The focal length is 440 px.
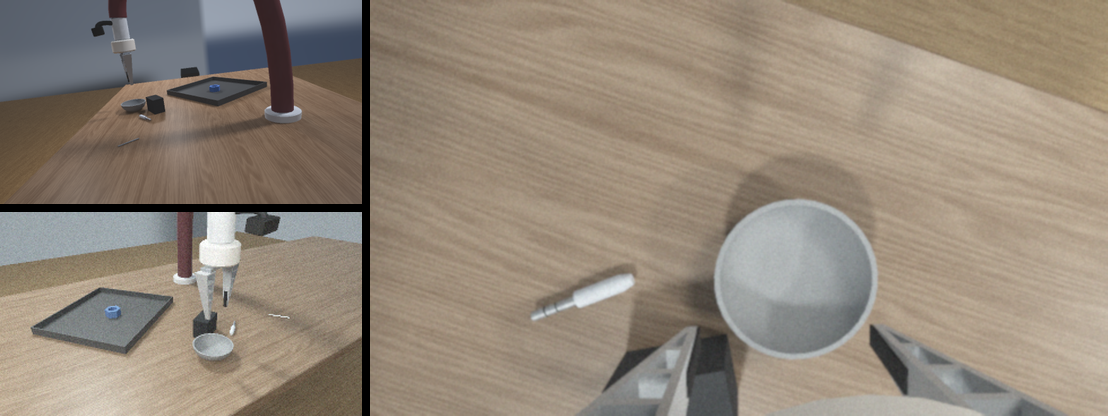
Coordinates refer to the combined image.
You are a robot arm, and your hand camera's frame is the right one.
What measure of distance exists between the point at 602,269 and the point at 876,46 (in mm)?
209

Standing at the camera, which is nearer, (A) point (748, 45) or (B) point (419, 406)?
(A) point (748, 45)

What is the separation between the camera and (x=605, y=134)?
263mm

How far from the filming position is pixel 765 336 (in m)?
0.26

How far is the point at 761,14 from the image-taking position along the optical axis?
0.26 m

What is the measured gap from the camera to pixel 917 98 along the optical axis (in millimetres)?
260

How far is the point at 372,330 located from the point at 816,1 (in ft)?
3.31

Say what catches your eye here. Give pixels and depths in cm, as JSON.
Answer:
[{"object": "bowl", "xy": [796, 279], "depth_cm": 26.8}, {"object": "plug", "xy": [587, 296], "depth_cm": 26.3}]

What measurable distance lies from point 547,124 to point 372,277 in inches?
5.66

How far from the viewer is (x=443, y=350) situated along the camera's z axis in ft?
0.91

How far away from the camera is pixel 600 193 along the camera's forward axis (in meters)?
0.27

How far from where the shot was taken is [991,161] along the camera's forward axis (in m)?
0.26

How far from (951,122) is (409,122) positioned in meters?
0.32

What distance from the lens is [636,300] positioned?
0.27 meters

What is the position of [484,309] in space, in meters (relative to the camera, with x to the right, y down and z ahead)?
(-0.157, 0.062, 0.275)

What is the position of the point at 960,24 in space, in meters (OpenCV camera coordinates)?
(0.510, -0.422, 1.022)

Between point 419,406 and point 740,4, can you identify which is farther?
point 419,406
